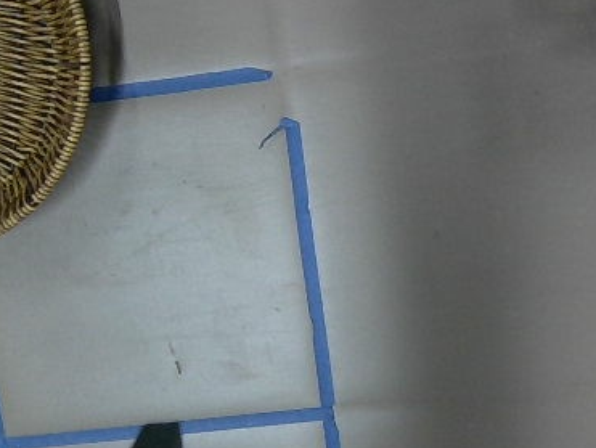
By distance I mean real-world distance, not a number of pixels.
<question>What is the Euclidean distance between the spot at pixel column 405, row 310 and the spot at pixel column 342, row 124?</question>
<answer>Roughly 13.3 centimetres.</answer>
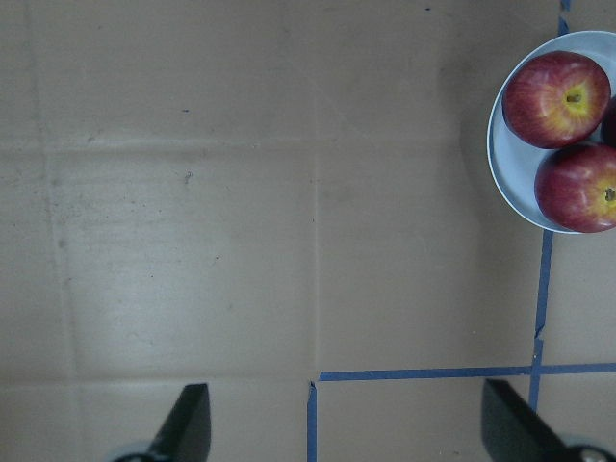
<question>What is the Euclidean distance between the spot at pixel column 138, row 410 and the spot at pixel column 9, row 87?</question>
<answer>Roughly 33.8 centimetres.</answer>
